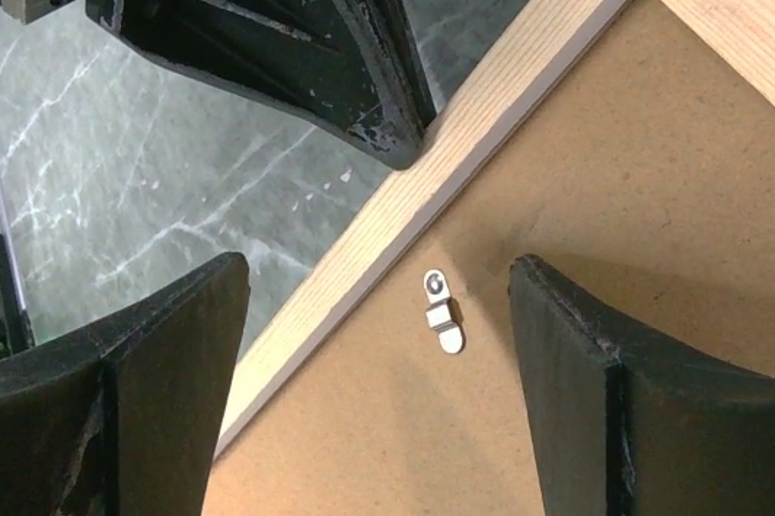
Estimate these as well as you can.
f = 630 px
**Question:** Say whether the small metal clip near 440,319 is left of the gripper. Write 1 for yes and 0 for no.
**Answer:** 0

